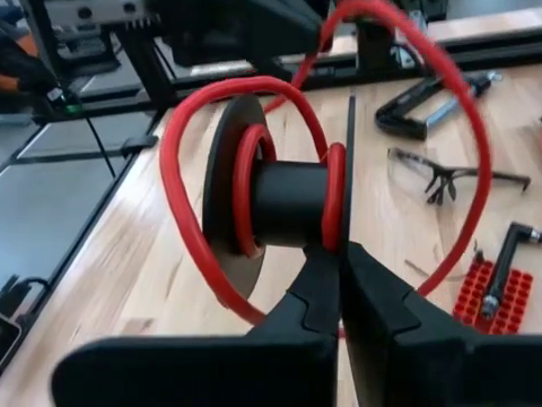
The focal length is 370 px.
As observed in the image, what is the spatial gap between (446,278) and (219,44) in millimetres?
257

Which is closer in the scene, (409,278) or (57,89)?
(409,278)

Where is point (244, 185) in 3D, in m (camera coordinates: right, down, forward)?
(-0.008, -0.005, 0.111)

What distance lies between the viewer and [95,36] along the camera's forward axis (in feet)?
0.62

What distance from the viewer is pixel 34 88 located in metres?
0.67

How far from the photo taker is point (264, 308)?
0.33 meters

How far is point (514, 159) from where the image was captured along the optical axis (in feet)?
1.23

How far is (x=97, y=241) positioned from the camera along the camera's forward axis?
17.91 inches

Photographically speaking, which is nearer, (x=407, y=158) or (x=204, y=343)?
(x=204, y=343)

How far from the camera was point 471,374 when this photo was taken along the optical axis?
0.119 feet

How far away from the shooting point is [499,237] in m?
0.32

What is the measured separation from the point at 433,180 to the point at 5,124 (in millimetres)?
3211

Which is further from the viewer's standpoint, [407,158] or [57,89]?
[57,89]

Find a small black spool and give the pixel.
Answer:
(277, 204)

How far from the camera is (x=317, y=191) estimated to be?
11.2 centimetres

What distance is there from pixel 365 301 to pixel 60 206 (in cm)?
213.0

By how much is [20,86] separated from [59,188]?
1.53m

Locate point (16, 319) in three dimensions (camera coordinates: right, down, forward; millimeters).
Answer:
(-247, 113, 376)

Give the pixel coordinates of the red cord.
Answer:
(172,155)
